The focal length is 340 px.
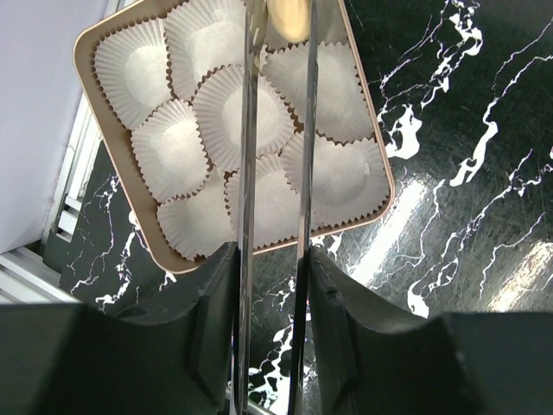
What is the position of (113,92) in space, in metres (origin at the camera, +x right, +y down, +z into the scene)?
(-0.125, -0.090, 0.255)

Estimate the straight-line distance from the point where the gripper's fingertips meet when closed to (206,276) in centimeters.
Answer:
5.0

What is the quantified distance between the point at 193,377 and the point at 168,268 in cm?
19.8

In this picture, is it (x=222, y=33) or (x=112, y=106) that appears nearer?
(x=222, y=33)

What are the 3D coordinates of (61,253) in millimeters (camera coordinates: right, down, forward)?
(-237, 47, 366)

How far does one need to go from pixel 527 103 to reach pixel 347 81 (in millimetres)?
127

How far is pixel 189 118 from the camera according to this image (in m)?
0.253

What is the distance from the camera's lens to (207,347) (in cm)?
8.2

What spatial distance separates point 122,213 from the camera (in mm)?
321

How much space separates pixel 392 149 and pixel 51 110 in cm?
32.4

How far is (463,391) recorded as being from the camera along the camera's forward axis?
0.112 ft

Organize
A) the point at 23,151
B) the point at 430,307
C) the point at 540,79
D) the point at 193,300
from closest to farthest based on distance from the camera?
the point at 193,300, the point at 540,79, the point at 430,307, the point at 23,151

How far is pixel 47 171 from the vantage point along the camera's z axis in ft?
1.201

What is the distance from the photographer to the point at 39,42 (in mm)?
282

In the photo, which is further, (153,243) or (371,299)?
(153,243)

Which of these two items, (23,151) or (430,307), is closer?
(430,307)

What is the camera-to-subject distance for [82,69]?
0.785 ft

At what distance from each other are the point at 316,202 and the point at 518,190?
0.150 meters

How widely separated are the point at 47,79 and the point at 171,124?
15.3 centimetres

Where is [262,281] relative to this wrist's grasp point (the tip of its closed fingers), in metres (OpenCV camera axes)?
(-0.012, 0.045, 0.159)

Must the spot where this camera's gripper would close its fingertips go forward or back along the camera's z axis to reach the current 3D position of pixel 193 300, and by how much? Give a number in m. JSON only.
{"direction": "back", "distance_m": 0.065}

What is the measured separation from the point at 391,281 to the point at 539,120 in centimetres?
15.9

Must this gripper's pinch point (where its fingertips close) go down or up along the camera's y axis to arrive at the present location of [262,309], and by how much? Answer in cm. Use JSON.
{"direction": "down", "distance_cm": 7.2}

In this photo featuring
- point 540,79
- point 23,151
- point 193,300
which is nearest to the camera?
point 193,300

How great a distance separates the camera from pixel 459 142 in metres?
0.249

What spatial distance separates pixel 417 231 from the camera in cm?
27.0

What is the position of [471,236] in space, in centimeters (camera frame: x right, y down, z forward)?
(15.2, 2.0, 26.2)
